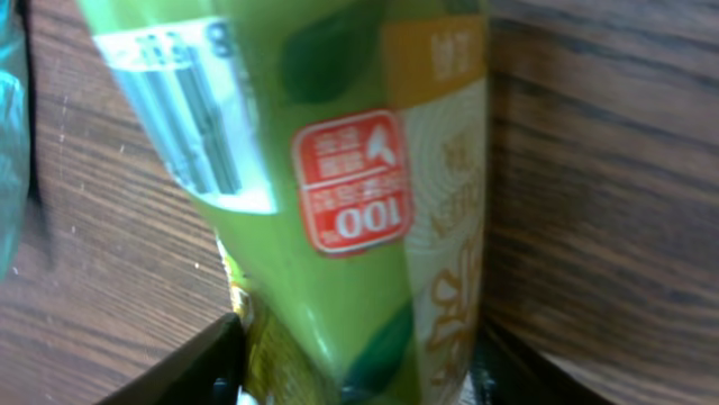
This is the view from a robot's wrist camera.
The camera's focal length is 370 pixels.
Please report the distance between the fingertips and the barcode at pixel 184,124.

6.6 centimetres.

